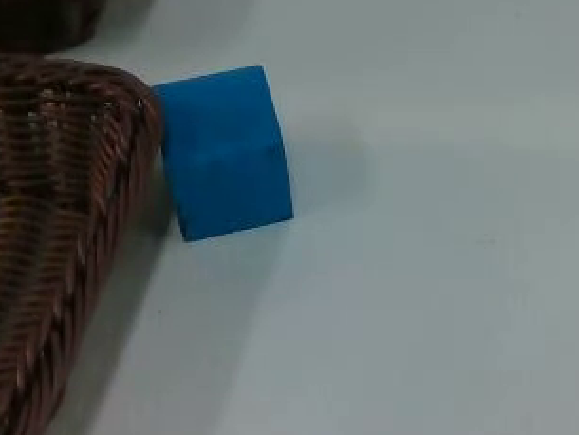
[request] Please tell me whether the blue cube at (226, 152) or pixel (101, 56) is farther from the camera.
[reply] pixel (101, 56)
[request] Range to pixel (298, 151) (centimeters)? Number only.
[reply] 53.3
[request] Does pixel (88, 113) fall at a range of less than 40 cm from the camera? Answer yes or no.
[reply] No.
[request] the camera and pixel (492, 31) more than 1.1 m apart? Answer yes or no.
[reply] No.
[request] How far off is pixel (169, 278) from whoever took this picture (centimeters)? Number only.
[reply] 49.3
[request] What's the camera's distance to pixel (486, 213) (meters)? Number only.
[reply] 0.498
